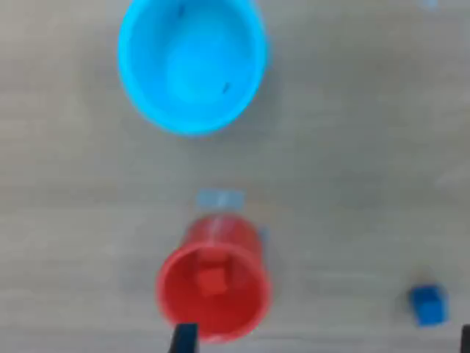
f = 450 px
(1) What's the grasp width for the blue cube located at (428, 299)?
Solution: 1.2 inches
